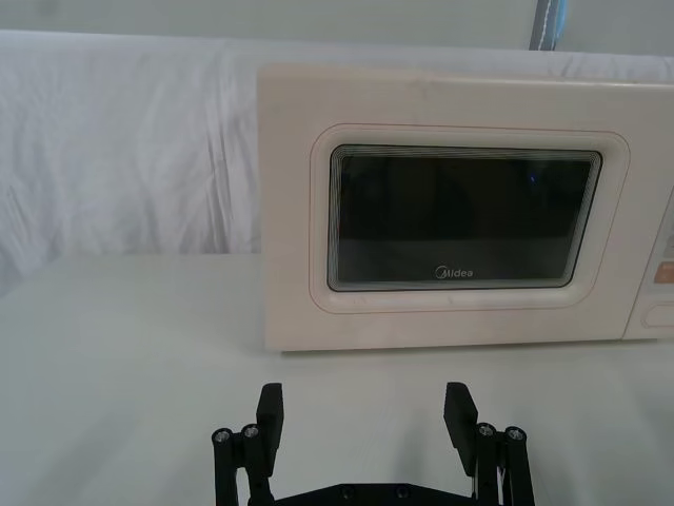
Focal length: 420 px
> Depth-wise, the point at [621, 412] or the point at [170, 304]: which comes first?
point at [621, 412]
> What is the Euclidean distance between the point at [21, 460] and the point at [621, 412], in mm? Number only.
468
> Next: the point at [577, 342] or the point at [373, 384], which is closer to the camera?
point at [373, 384]
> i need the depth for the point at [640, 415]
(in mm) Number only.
343
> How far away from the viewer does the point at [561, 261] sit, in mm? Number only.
383
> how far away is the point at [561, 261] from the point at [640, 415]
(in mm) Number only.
140
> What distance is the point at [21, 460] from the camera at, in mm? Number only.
299
